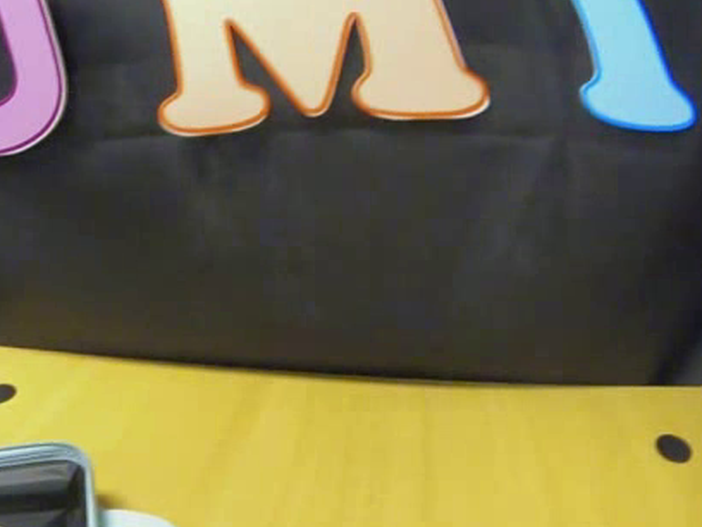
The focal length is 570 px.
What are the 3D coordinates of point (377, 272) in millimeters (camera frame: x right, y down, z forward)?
(33, 12, 672)

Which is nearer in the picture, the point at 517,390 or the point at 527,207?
the point at 527,207

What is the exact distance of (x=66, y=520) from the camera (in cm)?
38.0

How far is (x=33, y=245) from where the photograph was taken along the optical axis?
636mm

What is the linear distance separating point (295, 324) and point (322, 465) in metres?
0.21

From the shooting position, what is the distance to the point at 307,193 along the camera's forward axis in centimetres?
64.1

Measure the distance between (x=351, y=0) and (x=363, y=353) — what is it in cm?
48.7

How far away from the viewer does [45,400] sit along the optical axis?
613 millimetres

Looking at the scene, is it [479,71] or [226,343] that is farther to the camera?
[226,343]

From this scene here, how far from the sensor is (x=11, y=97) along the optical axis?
55.9 cm

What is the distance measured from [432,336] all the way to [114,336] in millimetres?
431

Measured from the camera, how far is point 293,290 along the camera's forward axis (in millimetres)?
676

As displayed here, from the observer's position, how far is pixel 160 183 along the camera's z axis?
2.052ft

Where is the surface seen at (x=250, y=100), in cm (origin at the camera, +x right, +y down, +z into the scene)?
(-10.0, -21.2, 61.0)

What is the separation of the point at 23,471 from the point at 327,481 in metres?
0.31

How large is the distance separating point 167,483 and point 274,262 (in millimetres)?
316

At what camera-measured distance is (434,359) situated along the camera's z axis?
0.71m

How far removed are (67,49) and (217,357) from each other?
19.46 inches

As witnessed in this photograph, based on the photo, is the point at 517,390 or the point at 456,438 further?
the point at 517,390

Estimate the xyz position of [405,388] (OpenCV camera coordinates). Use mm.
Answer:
(80, 178, 719)

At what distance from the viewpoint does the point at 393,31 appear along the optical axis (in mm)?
610
